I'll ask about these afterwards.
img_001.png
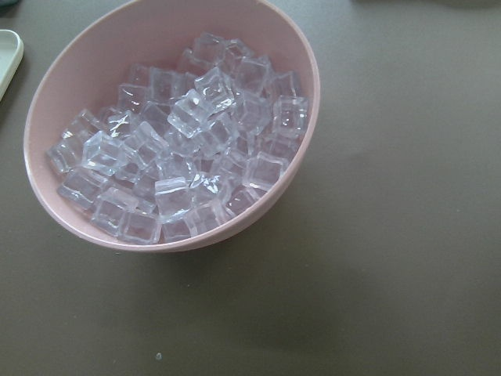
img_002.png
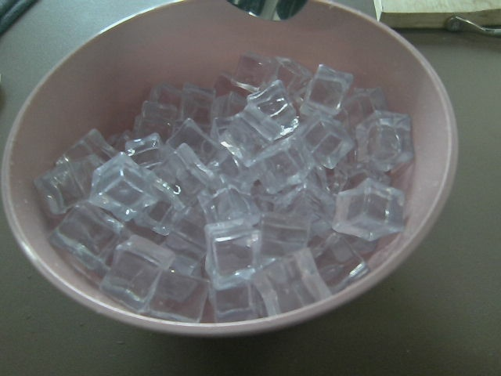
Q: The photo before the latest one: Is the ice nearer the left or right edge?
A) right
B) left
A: B) left
